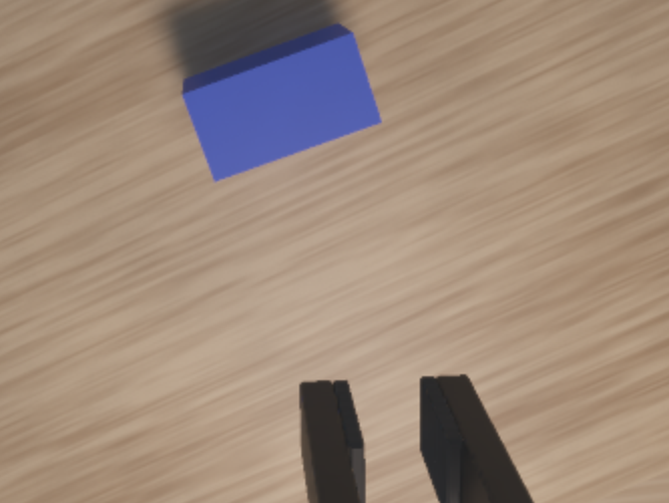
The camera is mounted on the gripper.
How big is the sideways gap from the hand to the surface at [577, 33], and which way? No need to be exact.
0.11 m to the right
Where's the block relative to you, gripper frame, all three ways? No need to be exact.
0.01 m to the left, then 0.01 m up, then 0.20 m forward
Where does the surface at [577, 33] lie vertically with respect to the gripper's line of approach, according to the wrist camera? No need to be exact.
0.03 m up
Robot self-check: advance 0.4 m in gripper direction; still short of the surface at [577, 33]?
No
